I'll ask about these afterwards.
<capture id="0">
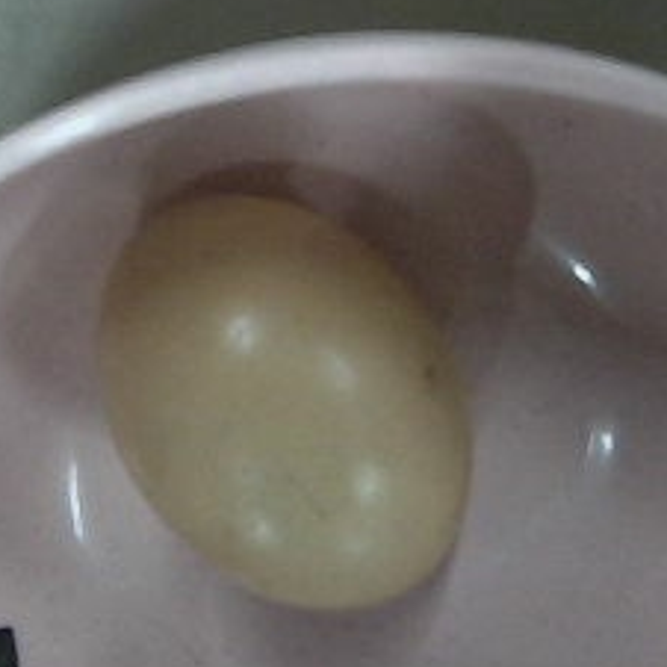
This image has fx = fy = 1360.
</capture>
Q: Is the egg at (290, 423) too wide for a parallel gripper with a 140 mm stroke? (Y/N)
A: N
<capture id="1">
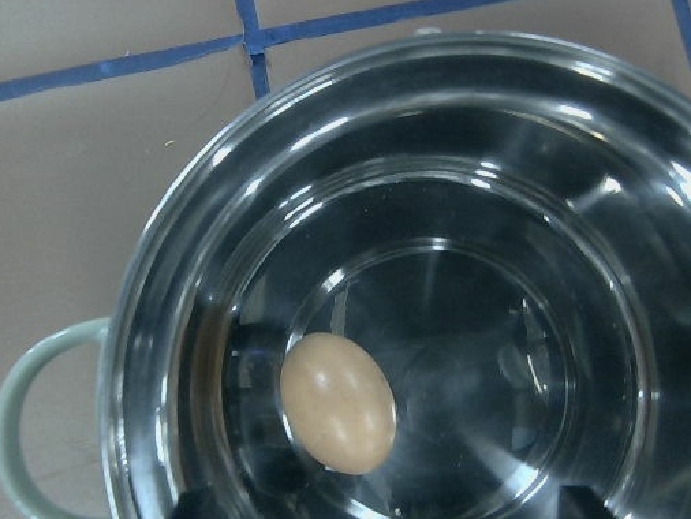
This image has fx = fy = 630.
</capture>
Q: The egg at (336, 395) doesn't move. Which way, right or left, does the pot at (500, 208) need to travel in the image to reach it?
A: Left
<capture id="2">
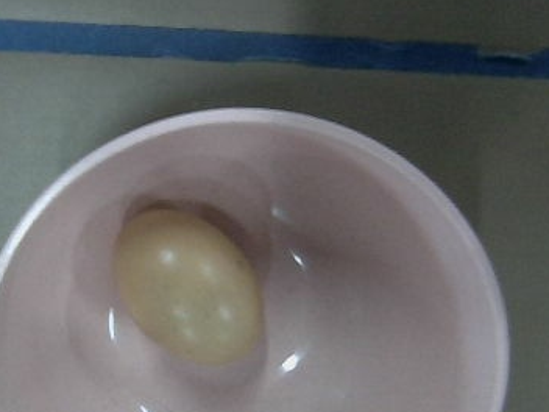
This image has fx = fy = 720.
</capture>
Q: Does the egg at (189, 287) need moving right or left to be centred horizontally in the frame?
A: Right
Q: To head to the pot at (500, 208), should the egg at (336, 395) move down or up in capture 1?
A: Up
